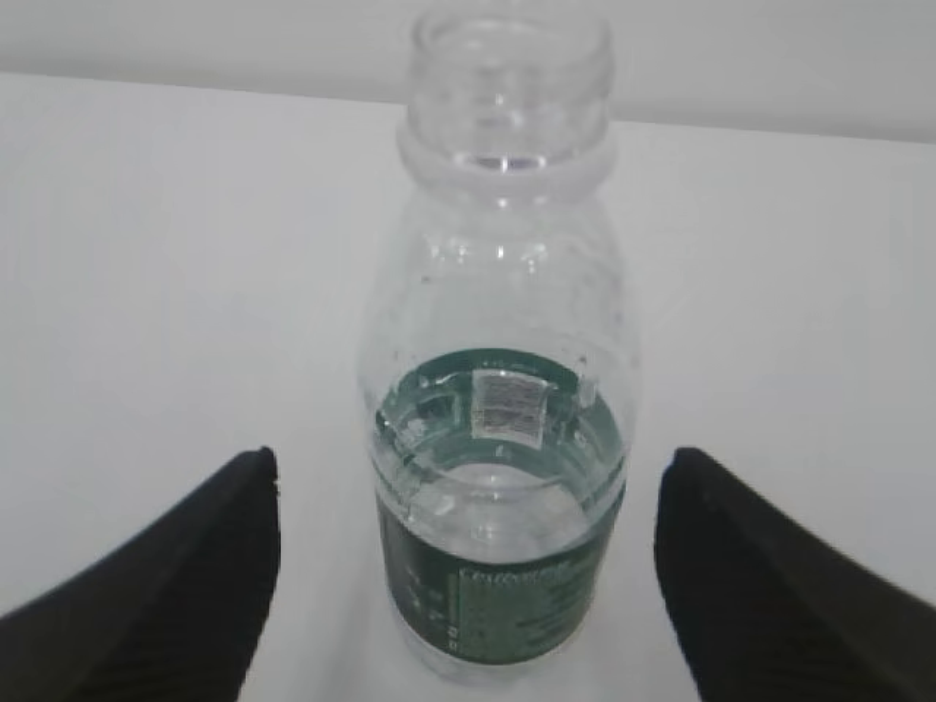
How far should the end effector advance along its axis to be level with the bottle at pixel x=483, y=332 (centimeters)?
17
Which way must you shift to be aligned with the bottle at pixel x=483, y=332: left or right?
right
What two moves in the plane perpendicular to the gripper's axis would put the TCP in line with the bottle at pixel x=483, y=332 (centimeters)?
right by 1, then down by 5
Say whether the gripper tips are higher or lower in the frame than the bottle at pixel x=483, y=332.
lower
